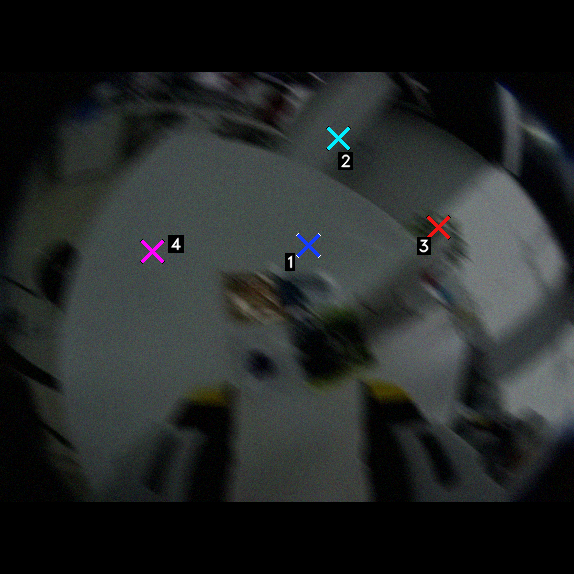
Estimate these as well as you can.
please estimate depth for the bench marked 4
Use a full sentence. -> The bench marked 4 sits 15.3 centimeters from the camera.
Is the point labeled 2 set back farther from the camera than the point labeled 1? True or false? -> True
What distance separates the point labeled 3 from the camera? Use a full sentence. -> The depth of the point labeled 3 is 78.1 centimeters.
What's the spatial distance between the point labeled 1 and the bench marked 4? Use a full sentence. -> The direct distance between the point labeled 1 and the bench marked 4 works out to 23.4 centimeters.
